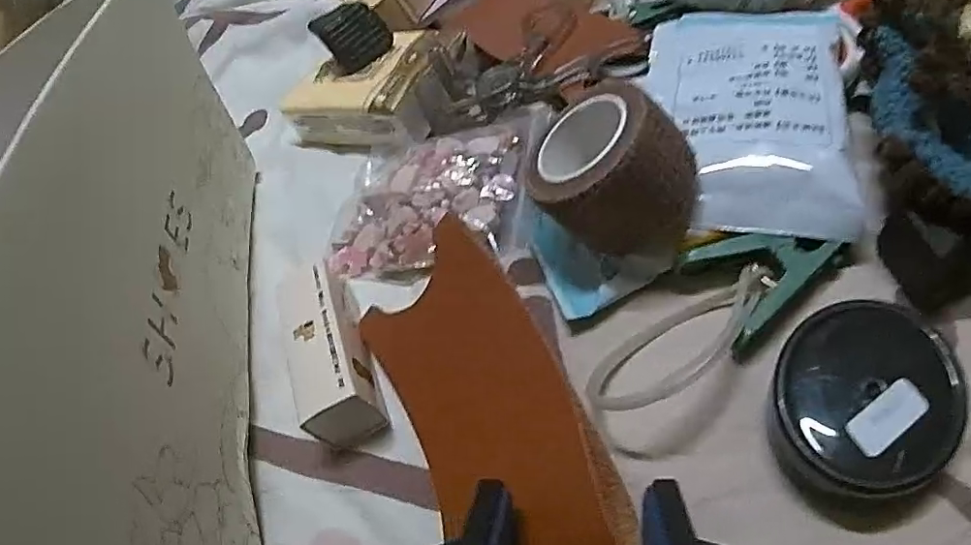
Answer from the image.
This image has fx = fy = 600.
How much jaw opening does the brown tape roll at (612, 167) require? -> 0.045 metres
